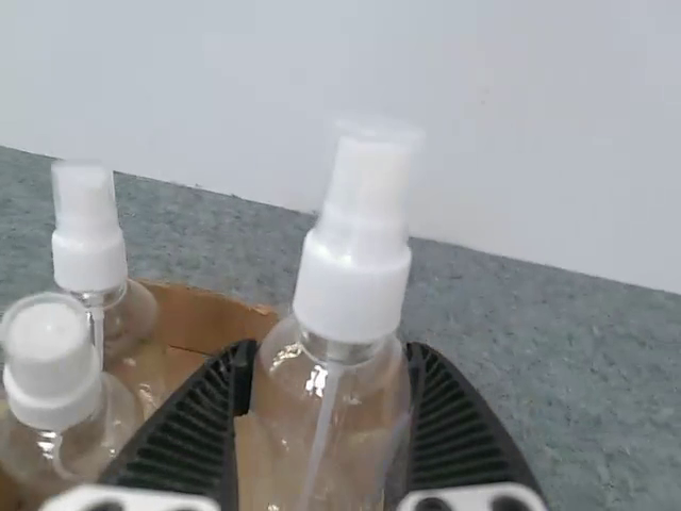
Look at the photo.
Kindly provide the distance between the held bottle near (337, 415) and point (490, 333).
26.3 centimeters

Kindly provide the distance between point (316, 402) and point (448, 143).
28.6 centimeters

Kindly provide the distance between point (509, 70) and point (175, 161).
25.7 centimeters

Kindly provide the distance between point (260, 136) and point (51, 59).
15.0 centimeters

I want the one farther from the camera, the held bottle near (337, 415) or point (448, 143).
point (448, 143)

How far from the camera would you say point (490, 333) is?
35.2 centimeters

